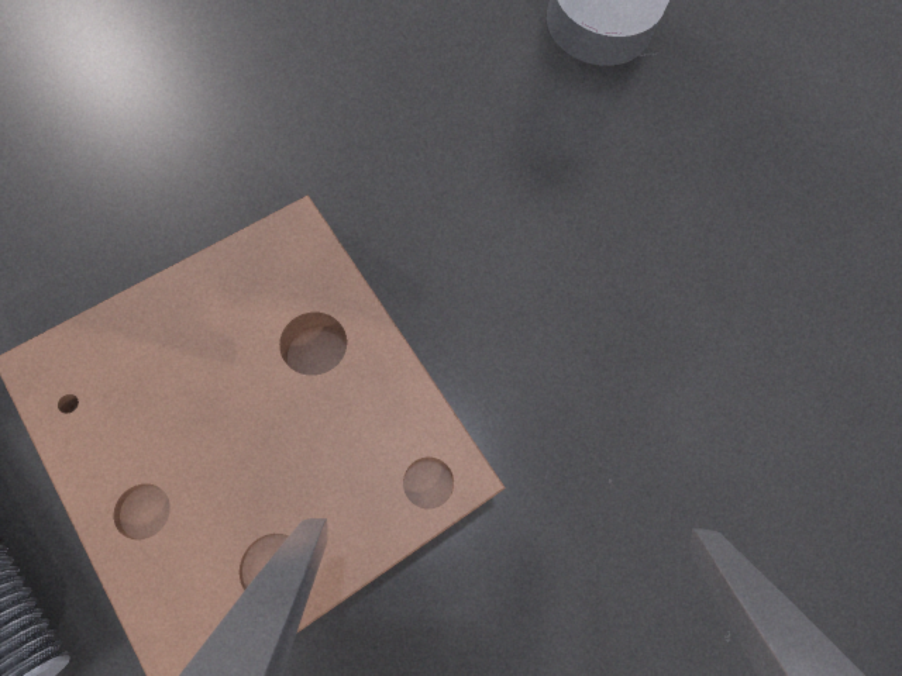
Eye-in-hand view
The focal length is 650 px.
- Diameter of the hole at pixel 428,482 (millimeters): 14
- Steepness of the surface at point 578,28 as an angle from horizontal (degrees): 89
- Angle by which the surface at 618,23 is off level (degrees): 90
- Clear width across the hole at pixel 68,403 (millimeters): 5
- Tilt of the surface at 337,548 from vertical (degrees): 90
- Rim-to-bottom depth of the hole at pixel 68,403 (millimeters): 8
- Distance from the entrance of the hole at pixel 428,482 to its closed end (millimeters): 5
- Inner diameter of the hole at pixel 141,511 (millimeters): 14
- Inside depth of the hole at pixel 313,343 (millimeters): 13
